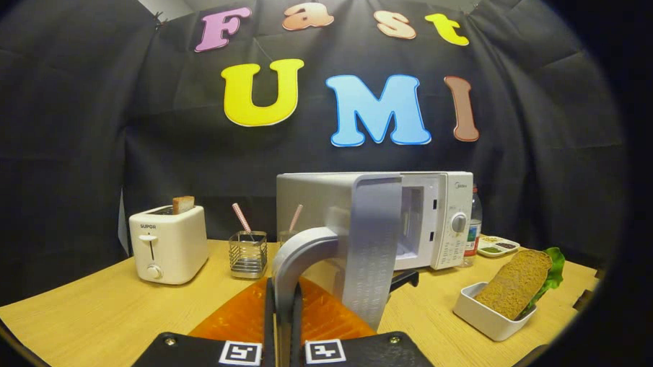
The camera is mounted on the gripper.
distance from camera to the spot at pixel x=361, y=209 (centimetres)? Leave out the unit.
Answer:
12.3
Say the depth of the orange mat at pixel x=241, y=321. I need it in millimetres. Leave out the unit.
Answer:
83
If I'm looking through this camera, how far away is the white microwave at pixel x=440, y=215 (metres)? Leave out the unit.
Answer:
0.443
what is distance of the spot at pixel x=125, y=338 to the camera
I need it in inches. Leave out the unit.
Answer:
5.9
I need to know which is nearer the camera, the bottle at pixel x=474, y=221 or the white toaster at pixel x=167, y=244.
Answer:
white toaster
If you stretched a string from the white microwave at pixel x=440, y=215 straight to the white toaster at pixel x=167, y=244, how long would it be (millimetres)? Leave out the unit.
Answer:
542
